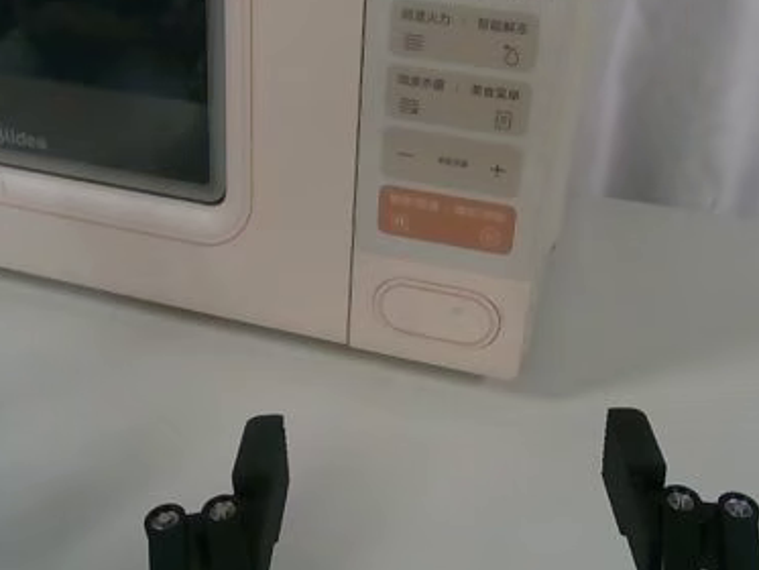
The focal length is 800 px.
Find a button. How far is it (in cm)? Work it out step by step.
Position in the image: (456, 316)
Endpoints: (374, 299), (500, 325)
Span in pixels = sqrt((500 - 374)^2 + (325 - 299)^2) = 129 px
Physical span ≈ 5.8 cm
Distance from the camera = focal length * physical span / span in pixels = 800 * 5.8 / 129 = 36.0 cm
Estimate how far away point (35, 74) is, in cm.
37.6
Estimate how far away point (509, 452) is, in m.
0.339
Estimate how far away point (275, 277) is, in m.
0.377
